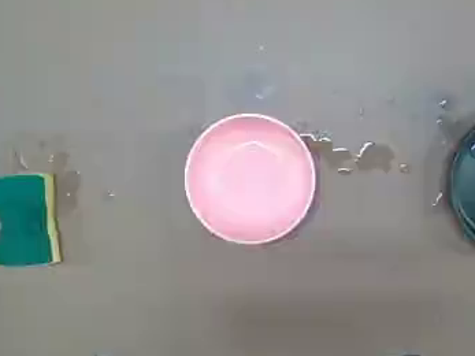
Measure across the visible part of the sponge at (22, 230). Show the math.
Real span: about 10.2 cm
Opposite edges: (18, 174), (26, 265)
Span in pixels = sqrt((26 - 18)^2 + (265 - 174)^2) = 91 px
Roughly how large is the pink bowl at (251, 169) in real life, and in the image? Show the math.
Real span: about 13.6 cm
Opposite edges: (250, 114), (250, 244)
Span in pixels = 244 - 114 = 130 px
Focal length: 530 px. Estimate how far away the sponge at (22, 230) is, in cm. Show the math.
Depth = focal length * real span / span in pixels = 530 * 10.2 / 91 = 59.4 cm
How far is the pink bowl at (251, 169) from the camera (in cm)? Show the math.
Depth = focal length * real span / span in pixels = 530 * 13.6 / 130 = 55.4 cm
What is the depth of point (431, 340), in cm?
61.8
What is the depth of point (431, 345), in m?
0.619
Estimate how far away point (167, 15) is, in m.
0.580
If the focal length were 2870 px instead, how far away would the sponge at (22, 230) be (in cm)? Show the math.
Depth = focal length * real span / span in pixels = 2870 * 10.2 / 91 = 321.7 cm
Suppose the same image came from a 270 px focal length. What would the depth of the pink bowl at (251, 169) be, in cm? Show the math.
Depth = focal length * real span / span in pixels = 270 * 13.6 / 130 = 28.2 cm
